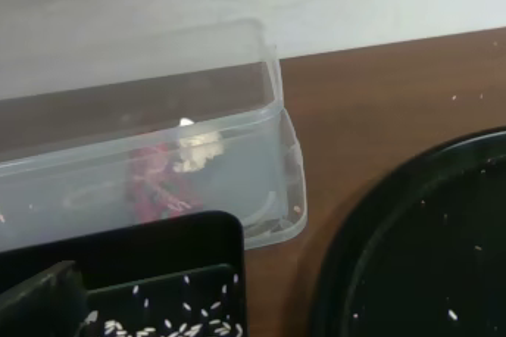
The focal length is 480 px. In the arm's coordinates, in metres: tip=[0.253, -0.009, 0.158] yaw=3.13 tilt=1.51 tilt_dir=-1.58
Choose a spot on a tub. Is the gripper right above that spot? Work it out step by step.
Tub: pixel (71, 168)
Spot straight below the gripper: below the picture
Gap right in the picture: about -0.160 m
Gap up in the picture: about 0.165 m
Picture right, in the arm's axes = (cos(yaw), sin(yaw)) = (cos(3.13), sin(3.13)) = (-1.000, 0.012)
Picture up, in the arm's axes = (-sin(yaw), cos(yaw)) = (-0.012, -1.000)
Move = gap right * picture right + gap up * picture up = -0.160 * (-1.000, 0.012) + 0.165 * (-0.012, -1.000) = (0.158, -0.167) m
Goal = tip + move = (0.253, -0.009) + (0.158, -0.167) = (0.411, -0.176) m
Distance to move = sqrt(0.158^2 + (-0.167)^2) = 0.230 m
Lined up (within 0.02 m)? 0.230 >= 0.02, so no
